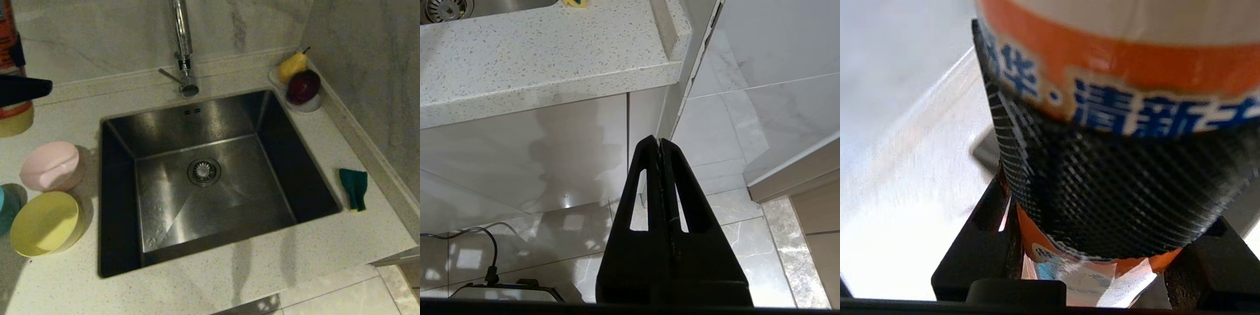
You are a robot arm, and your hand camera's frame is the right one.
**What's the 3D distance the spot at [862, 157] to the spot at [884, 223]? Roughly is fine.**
12 cm.

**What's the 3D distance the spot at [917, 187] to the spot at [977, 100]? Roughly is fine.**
19 cm.

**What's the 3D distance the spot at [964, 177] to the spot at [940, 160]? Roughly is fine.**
6 cm.

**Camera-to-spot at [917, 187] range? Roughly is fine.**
51 cm.

